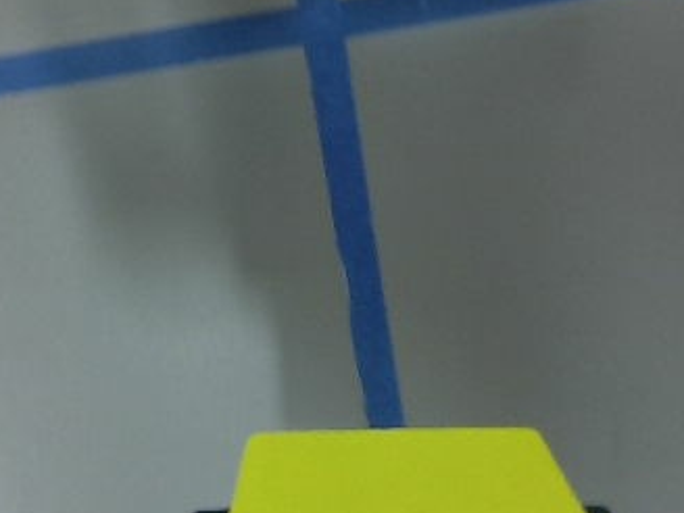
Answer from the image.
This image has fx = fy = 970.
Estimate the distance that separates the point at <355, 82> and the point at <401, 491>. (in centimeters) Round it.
13 cm.

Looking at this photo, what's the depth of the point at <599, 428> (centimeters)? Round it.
26 cm.

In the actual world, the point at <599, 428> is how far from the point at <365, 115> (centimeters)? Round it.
10 cm.

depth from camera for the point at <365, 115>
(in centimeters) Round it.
24 cm.

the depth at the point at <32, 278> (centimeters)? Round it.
25 cm.

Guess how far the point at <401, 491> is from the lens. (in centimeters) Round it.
14 cm.

